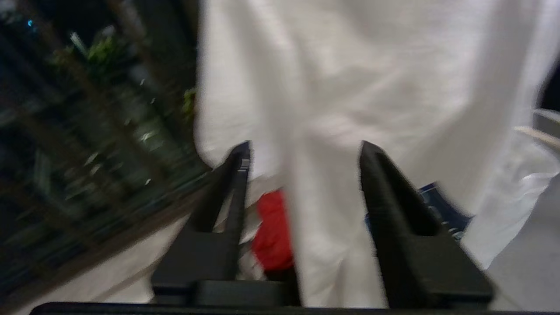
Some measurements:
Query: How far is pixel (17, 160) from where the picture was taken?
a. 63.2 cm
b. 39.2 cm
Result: a
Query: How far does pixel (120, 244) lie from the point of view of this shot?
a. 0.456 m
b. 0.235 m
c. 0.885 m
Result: c
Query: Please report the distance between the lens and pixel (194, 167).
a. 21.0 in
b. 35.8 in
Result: b
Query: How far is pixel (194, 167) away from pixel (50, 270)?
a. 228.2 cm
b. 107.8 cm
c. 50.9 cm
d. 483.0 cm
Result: c
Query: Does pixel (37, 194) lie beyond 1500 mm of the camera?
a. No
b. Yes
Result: a
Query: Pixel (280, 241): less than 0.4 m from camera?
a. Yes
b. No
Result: b
